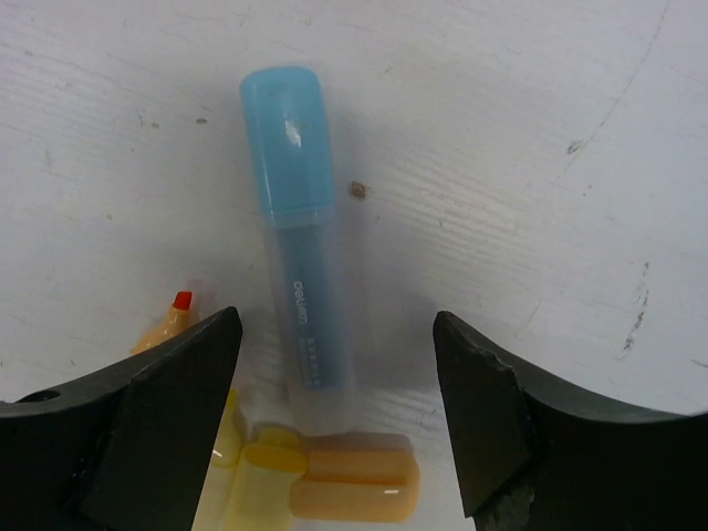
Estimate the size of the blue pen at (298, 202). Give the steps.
Physical size ≈ 12.2 cm
Edges: (277, 69), (336, 432)
Size in pixels = sqrt((336 - 277)^2 + (432 - 69)^2) = 368 px
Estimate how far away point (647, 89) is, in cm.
14.0
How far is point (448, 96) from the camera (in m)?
0.139
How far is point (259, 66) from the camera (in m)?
0.136
